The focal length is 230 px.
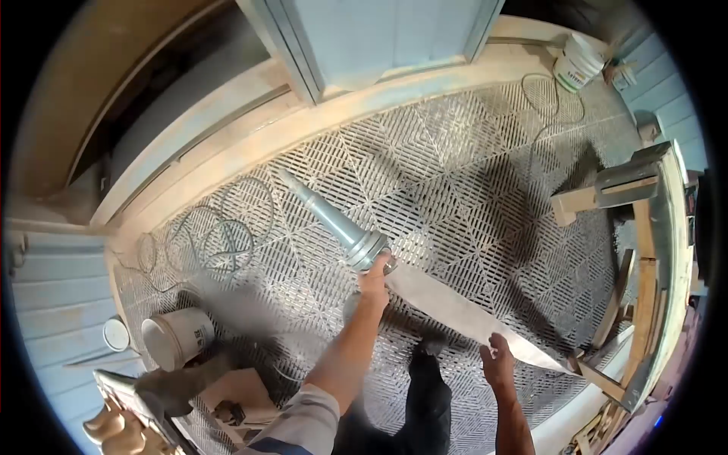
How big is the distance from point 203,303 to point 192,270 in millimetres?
202

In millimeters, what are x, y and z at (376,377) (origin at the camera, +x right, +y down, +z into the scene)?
(87, 731, 966)

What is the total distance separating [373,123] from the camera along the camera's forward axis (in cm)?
103.9

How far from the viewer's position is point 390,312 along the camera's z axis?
3.289 ft

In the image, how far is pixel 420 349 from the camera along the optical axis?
915 mm

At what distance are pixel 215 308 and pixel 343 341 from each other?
109.8cm

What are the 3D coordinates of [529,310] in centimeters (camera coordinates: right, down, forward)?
(90.0, 44.1, 93.1)

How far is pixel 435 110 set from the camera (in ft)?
3.357

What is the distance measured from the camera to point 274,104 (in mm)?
1126

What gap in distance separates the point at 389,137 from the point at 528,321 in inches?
47.61

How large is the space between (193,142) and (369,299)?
48.19 inches

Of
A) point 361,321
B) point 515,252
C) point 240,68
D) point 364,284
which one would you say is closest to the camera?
point 361,321

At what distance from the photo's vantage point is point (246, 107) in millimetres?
950

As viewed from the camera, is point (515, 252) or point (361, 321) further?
point (515, 252)

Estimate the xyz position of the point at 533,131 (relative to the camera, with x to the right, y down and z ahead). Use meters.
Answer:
(1.001, -0.551, 0.975)

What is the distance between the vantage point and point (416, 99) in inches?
40.39

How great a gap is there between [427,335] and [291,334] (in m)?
0.655

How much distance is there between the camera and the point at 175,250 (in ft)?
3.560

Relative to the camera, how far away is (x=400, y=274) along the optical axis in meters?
0.528

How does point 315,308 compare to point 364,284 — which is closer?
point 364,284

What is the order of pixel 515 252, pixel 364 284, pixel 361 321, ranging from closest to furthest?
1. pixel 361 321
2. pixel 364 284
3. pixel 515 252

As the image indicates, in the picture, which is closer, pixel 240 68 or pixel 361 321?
pixel 361 321

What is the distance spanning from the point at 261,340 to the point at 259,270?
1.248 feet
